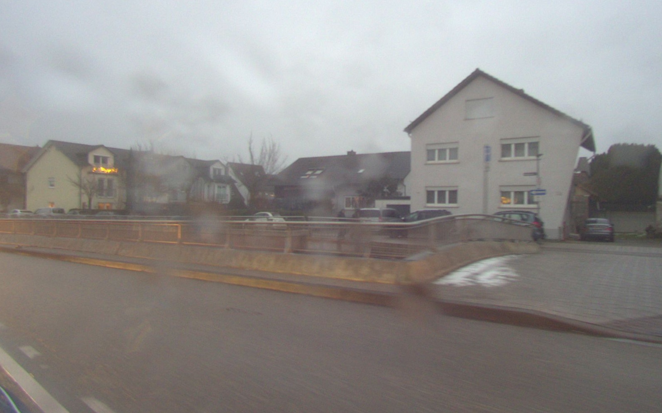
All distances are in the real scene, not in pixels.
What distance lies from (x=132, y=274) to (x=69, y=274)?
1.43 meters

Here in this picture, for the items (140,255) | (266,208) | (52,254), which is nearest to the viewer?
(140,255)

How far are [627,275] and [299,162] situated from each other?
46.7 meters

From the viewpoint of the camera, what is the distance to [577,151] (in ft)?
73.9

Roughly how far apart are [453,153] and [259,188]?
12531mm

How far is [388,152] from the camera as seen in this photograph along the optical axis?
46525 millimetres

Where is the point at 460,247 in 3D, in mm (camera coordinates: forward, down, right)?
(8567, 823, 2691)

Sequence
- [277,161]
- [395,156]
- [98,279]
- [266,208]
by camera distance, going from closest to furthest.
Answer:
[98,279] < [277,161] < [266,208] < [395,156]

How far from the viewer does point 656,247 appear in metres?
18.4

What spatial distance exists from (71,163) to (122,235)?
43.9 metres

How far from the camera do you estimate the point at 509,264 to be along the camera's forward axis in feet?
27.0

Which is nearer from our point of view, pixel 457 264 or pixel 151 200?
pixel 457 264

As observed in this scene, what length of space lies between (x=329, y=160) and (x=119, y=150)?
29650 millimetres

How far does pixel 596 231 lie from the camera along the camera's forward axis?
24001 millimetres

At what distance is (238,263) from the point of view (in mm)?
9347

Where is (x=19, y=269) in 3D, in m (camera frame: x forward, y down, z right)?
(11.17, 1.59, -8.07)

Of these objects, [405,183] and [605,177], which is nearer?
[405,183]

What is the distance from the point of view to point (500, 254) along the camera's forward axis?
10262 millimetres

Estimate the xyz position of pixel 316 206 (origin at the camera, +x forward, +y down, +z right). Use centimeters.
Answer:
(4433, -4, -151)

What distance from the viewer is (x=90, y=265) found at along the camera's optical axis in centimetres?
1171

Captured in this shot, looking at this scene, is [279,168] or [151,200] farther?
[151,200]

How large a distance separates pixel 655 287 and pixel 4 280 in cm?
1250

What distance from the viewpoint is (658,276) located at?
680 centimetres
